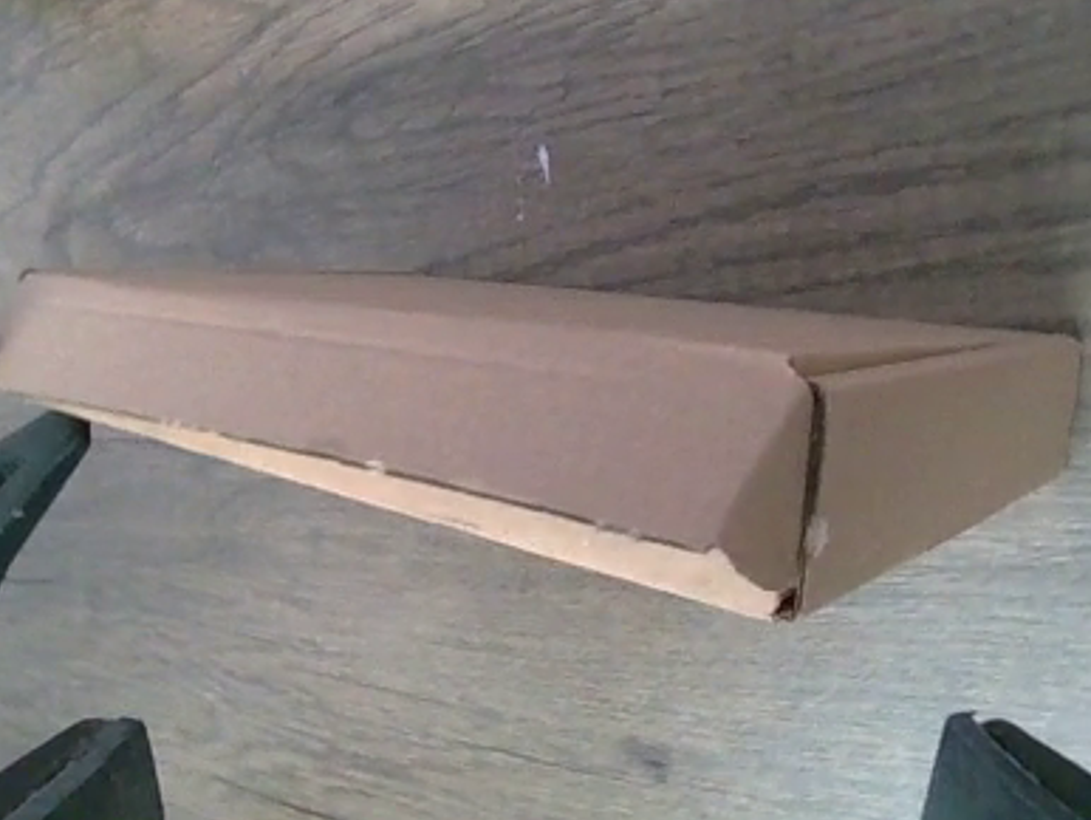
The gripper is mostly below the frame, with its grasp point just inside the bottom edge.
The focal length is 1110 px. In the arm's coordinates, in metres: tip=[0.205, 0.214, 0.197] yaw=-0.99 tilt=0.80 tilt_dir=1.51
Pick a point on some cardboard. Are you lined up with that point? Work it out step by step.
Cardboard: pixel (747, 459)
Going straight down, the gripper lands at: (1087, 553)
Gap right in the picture ≈ -0.002 m
Gap up in the picture ≈ 0.026 m
Picture right, in the arm's axes = (cos(yaw), sin(yaw)) = (cos(-0.99), sin(-0.99)) = (0.549, -0.836)
Picture up, in the arm's axes = (-sin(yaw), cos(yaw)) = (0.836, 0.549)
Move = gap right * picture right + gap up * picture up = -0.002 * (0.549, -0.836) + 0.026 * (0.836, 0.549) = (0.021, 0.016) m
New position = tip + move = (0.205, 0.214) + (0.021, 0.016) = (0.226, 0.230) m
Distance to move = sqrt(0.021^2 + 0.016^2) = 0.026 m
Lined up (within 0.02 m)? 0.026 >= 0.02, so no
